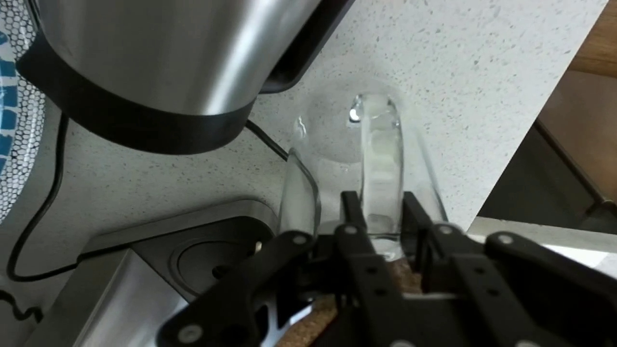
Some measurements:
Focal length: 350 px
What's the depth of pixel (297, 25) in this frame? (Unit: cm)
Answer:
Approximately 20.1 centimeters.
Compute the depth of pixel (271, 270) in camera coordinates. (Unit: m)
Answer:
Approximately 0.102 meters.
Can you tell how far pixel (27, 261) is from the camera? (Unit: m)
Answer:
Approximately 0.491 meters.
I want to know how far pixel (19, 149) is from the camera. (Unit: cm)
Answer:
Approximately 32.0 centimeters.
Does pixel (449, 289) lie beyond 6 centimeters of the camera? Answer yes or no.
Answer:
Yes.
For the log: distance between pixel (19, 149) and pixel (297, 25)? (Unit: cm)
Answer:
Approximately 28.9 centimeters.
